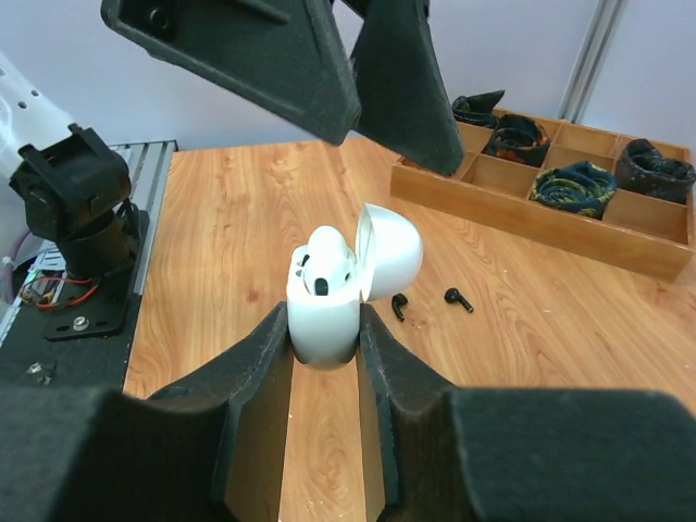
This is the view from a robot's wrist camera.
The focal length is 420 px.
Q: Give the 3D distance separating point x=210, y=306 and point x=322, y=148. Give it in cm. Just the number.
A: 35.8
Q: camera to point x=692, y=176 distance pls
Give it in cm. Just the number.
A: 51.0
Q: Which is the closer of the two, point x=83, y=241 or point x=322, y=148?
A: point x=83, y=241
